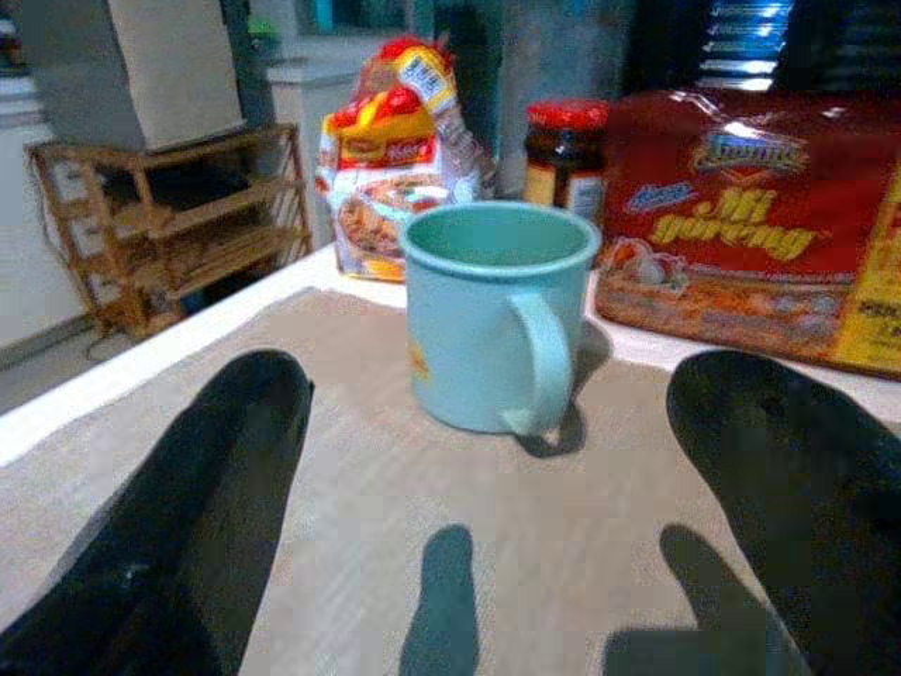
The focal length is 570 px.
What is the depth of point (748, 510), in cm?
8.3
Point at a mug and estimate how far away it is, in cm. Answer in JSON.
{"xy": [493, 314], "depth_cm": 21.0}
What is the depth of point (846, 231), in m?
0.25
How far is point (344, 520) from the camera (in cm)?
20.3
